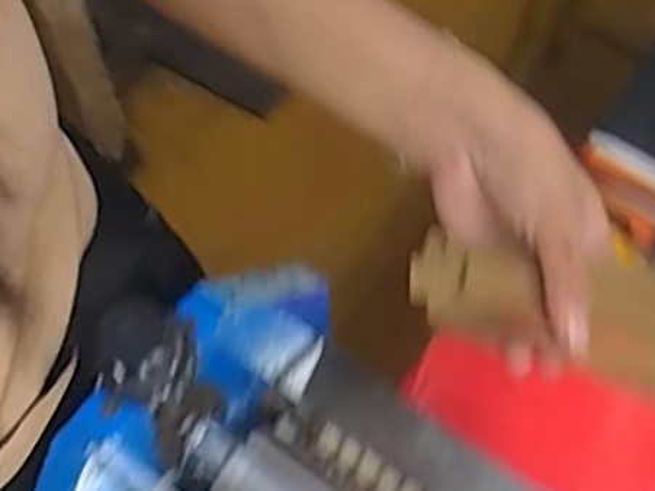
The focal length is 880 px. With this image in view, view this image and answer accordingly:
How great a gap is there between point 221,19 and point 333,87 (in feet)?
0.204

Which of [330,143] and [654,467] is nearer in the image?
[654,467]

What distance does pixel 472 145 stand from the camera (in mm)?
392

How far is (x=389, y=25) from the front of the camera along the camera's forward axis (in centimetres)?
40.7

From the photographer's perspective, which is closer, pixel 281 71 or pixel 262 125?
pixel 281 71

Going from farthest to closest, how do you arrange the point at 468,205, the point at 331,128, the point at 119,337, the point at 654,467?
1. the point at 331,128
2. the point at 654,467
3. the point at 468,205
4. the point at 119,337

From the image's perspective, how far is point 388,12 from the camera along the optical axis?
40.8 cm

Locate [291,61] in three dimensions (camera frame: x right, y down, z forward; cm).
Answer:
(-1.7, -8.7, 41.6)

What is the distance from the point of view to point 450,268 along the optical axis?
0.400 m

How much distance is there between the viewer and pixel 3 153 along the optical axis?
278 mm

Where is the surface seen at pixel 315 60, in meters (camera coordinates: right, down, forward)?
(-0.005, -0.087, 0.412)

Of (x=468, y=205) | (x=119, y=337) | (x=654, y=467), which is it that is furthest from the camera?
(x=654, y=467)

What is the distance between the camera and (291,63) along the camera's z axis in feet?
1.367

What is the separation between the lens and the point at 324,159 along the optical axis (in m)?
1.661

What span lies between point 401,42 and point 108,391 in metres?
0.203

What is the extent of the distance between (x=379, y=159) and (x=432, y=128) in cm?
120.8

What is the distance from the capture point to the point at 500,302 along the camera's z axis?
39.7 centimetres

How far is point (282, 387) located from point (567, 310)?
192mm

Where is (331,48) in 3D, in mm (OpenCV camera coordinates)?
(2, -92, 410)

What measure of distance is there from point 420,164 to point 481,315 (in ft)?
0.250

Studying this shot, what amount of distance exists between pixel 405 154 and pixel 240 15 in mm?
101

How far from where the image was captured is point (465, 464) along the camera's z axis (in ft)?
1.629

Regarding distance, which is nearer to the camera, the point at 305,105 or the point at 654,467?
the point at 654,467
